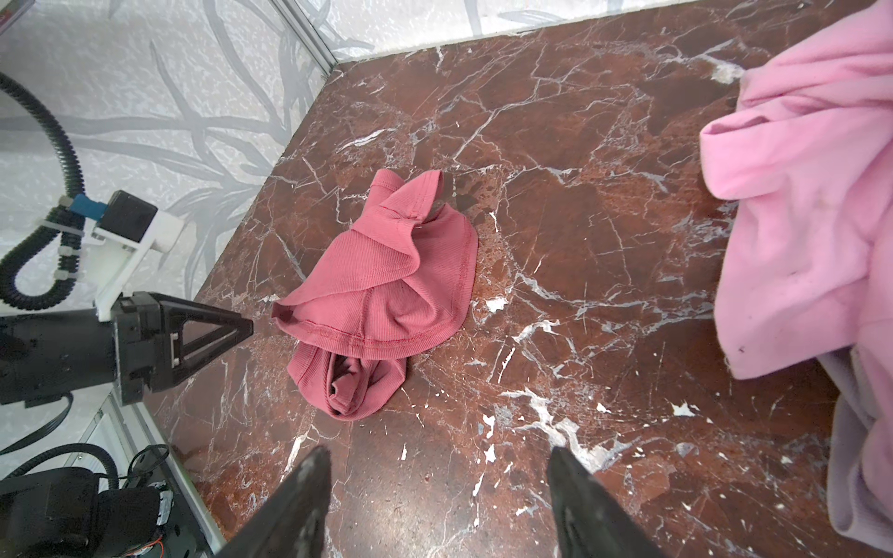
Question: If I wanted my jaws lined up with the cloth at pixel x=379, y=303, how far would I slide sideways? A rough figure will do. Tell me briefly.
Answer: Something like 50 millimetres to the left.

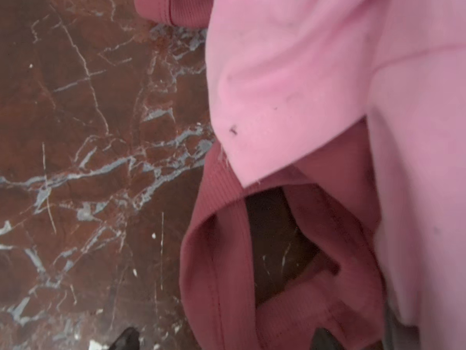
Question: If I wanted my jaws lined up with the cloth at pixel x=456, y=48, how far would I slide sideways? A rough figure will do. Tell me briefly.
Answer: Something like 62 millimetres to the right.

